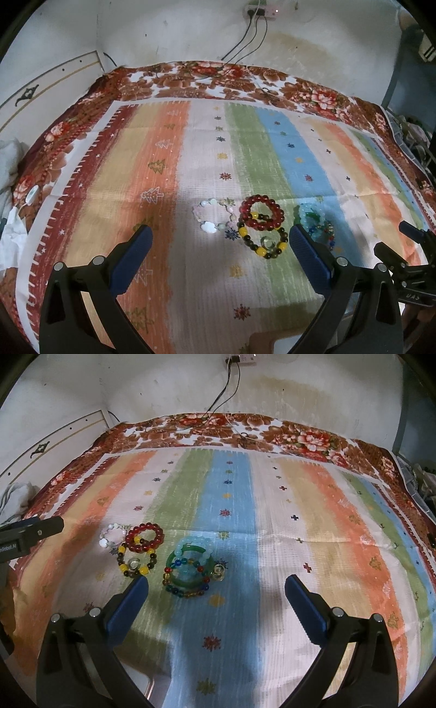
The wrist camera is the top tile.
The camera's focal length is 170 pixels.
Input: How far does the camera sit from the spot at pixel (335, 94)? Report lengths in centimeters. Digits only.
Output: 71.8
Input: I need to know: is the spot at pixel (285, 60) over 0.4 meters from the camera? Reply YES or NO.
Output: YES.
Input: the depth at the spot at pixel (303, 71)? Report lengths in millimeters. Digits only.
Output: 787
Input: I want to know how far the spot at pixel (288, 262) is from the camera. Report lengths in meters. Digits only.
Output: 0.213
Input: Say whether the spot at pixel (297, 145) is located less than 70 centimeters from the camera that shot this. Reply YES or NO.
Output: YES.
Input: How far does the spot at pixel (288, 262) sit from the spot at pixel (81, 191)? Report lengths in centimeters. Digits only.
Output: 39.4
